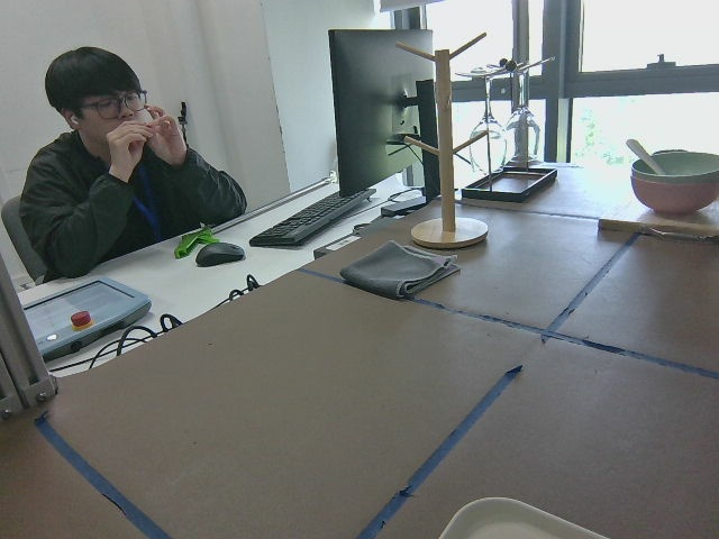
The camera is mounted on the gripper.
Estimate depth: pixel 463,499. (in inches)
Around 14.5in.

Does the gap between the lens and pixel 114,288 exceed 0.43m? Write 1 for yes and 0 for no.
1

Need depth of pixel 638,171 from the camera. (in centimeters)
Around 80.5cm.

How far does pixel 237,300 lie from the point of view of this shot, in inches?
Around 28.8in.

